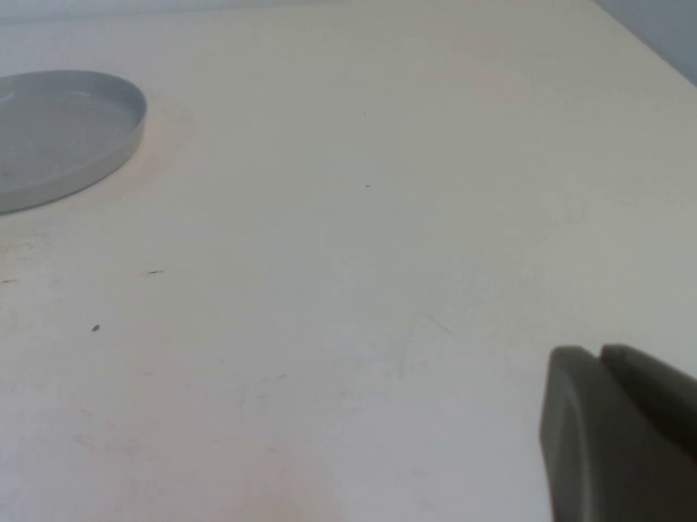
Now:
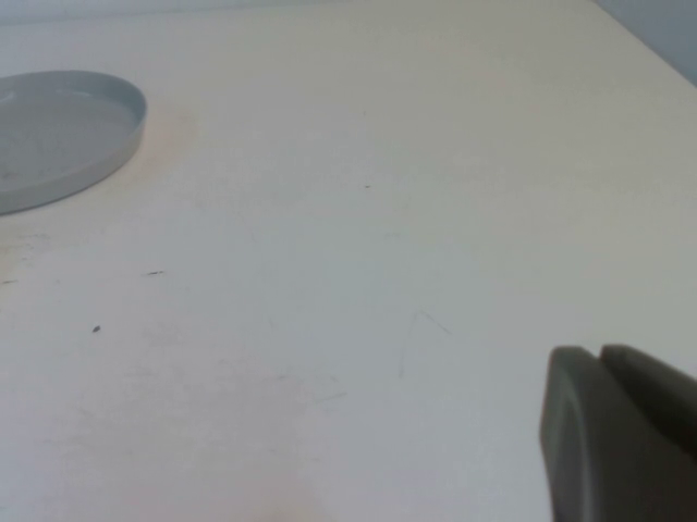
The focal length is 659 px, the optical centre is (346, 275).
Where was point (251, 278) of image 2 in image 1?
[250, 278]
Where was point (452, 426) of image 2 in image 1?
[452, 427]
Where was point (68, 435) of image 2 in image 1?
[66, 434]
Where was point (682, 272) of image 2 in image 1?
[682, 273]
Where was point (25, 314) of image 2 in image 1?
[24, 314]
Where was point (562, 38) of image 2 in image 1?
[562, 40]
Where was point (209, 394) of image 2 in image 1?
[209, 393]
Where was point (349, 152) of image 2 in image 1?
[349, 153]
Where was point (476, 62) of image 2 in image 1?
[476, 64]
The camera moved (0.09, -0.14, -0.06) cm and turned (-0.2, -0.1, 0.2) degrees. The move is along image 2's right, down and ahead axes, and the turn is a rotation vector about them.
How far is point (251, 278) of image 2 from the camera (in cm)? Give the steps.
Same point in image 1: (250, 278)
Lens distortion: small
Corrected for the turn = (250, 278) rotated by (0.2, 0.1, -0.2) degrees = (251, 276)
Parallax in y = 276 − 278 = -2 px, too small to triangulate
Depth ≈ 37.0 cm
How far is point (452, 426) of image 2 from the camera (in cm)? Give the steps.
Same point in image 1: (452, 427)
Lens distortion: small
Corrected for the turn = (452, 427) rotated by (0.2, 0.1, -0.2) degrees = (454, 424)
Parallax in x = 454 − 452 = 2 px, too small to triangulate
Depth ≈ 29.2 cm
